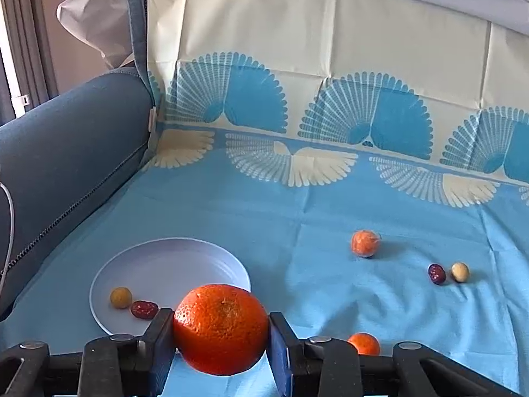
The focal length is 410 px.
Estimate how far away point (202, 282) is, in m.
0.51
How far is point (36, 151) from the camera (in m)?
0.56
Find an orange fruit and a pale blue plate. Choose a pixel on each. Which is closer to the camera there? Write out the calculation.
Orange fruit: at (220, 325), depth ~ 11.9 cm
Pale blue plate: at (163, 269), depth ~ 53.1 cm
Depths: 11.9 < 53.1
Closer to the camera: orange fruit
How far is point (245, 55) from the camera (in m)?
0.75
